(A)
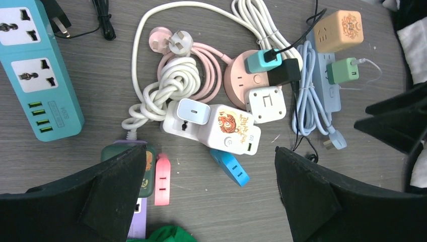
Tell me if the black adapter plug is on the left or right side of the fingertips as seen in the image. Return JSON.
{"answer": "right"}
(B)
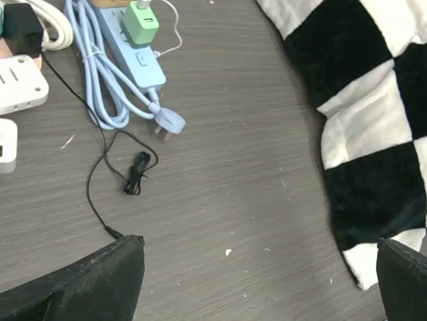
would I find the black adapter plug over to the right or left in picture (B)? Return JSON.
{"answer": "left"}
